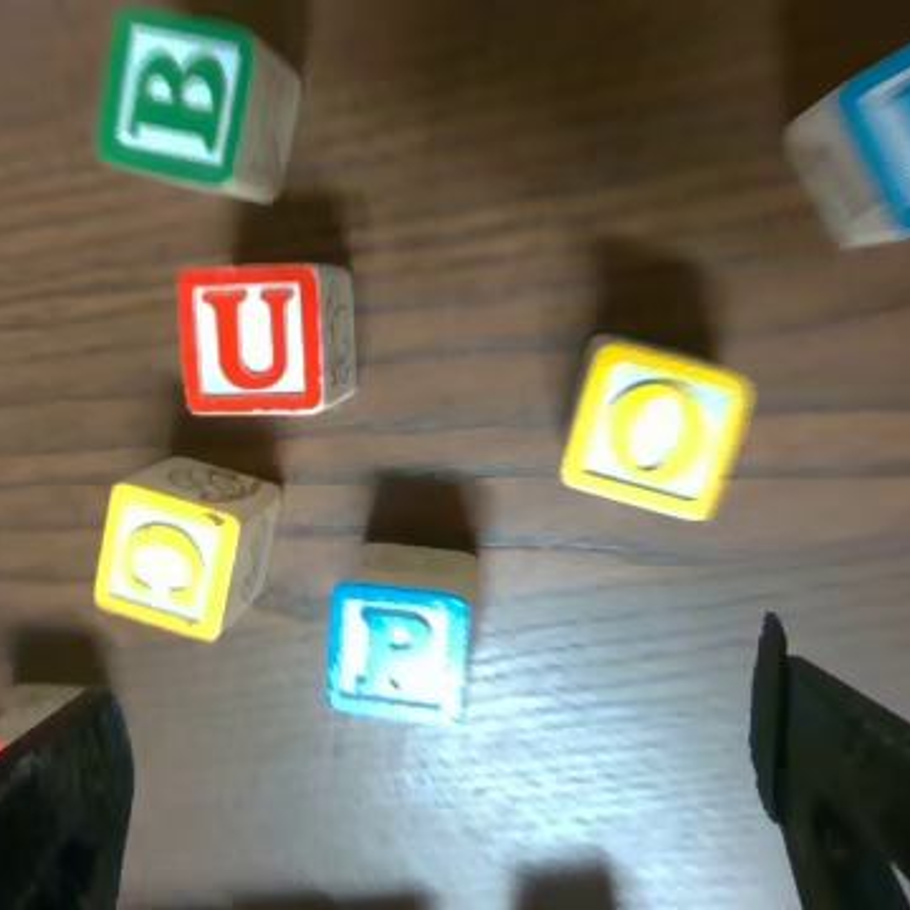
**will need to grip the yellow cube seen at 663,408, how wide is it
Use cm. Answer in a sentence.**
The yellow cube seen at 663,408 measures 3.1 centimetres across.

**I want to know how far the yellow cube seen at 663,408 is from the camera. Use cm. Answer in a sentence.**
The yellow cube seen at 663,408 has a depth from the camera of 15.7 centimetres.

